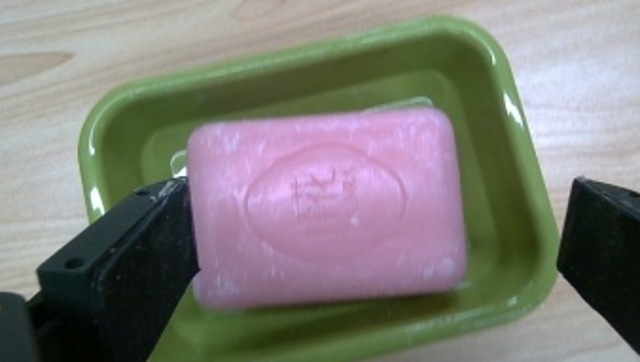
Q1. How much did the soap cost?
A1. Can't tell from the photo.

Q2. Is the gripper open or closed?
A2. It is open.

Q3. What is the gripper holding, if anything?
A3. The gripper doesn't appear to be holding anything.

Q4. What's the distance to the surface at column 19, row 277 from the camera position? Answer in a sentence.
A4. The z-distance from the camera to the surface at column 19, row 277 is 151 millimetres.

